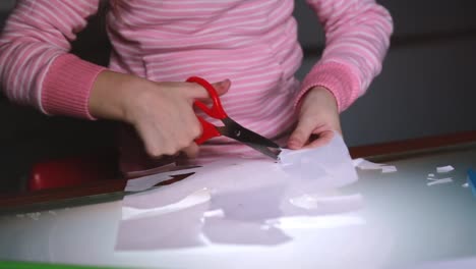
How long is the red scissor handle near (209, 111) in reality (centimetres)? ~6.4 cm
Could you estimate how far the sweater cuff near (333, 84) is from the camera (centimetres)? ~107.2 cm
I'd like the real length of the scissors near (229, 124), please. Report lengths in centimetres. ~12.6 cm
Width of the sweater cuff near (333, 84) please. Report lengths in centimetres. ~6.7 cm
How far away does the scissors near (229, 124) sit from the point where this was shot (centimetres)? ~99.7 cm
